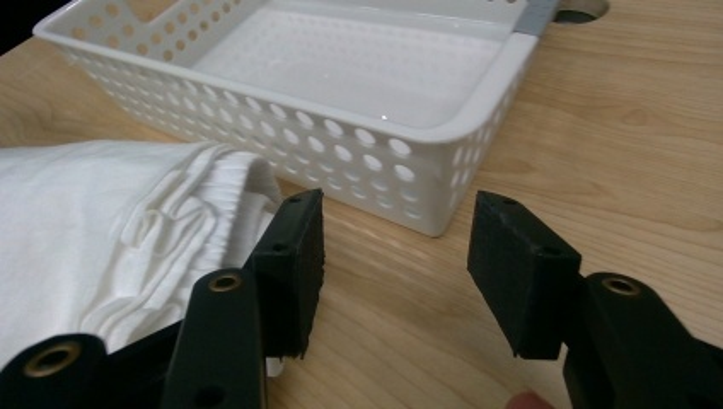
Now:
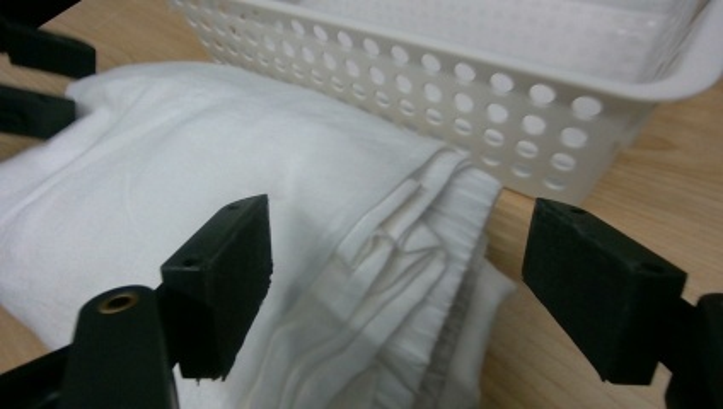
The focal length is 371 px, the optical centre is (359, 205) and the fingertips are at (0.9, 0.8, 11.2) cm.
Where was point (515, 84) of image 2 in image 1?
[343, 128]
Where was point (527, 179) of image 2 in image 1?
[392, 210]
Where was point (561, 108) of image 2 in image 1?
[384, 148]
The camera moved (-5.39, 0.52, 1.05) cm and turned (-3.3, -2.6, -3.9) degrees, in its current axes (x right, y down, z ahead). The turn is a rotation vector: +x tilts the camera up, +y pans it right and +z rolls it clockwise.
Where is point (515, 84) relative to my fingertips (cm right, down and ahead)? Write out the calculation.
In image 1: (343, 128)
Lens distortion: small
With the camera's turn undone = (343, 128) rotated by (3.3, 2.6, 3.9) degrees = (366, 105)
Disparity in x = 366 - 515 = -149 px
Pixels from centre = 366 - 359 = 7 px
Depth = (focal length * move right - pixels from centre * move ahead) / disparity = (371 * (-5.39) - 7 * 1.05) / (-149) = (-1999.69 - 7.35) / (-149) = -2007.04 / (-149) = 13.5 cm
Right of the camera = (x - centre x) * depth / focal length = (515 - 359) * 13.5 / 371 = 5.7 cm
Down from the camera = (y - centre y) * depth / focal length = (84 - 205) * 13.5 / 371 = -4.4 cm
Offset = (right, down, depth) - fingertips = (5.7, -4.4, 13.5) - (0.9, 0.8, 11.2) = (4.8, -5.2, 2.3) cm
Between the fingers? no
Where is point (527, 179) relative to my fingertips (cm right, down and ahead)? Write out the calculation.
In image 1: (392, 210)
Lens distortion: small
With the camera's turn undone = (392, 210) rotated by (3.3, 2.6, 3.9) degrees = (409, 191)
Disparity in x = 409 - 527 = -118 px
Pixels from centre = 409 - 359 = 50 px
Depth = (focal length * move right - pixels from centre * move ahead) / disparity = (371 * (-5.39) - 50 * 1.05) / (-118) = (-1999.69 - 52.5) / (-118) = -2052.19 / (-118) = 17.4 cm
Right of the camera = (x - centre x) * depth / focal length = (527 - 359) * 17.4 / 371 = 7.9 cm
Down from the camera = (y - centre y) * depth / focal length = (179 - 205) * 17.4 / 371 = -1.2 cm
Offset = (right, down, depth) - fingertips = (7.9, -1.2, 17.4) - (0.9, 0.8, 11.2) = (7.0, -2.0, 6.2) cm
Between the fingers? no
